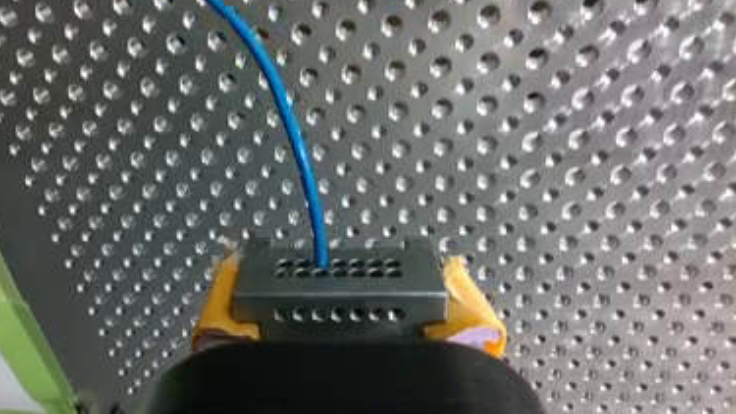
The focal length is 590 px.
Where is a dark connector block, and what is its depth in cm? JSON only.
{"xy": [342, 285], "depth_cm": 11.4}
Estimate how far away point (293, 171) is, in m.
0.306
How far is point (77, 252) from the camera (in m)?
0.364
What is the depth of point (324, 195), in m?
0.310
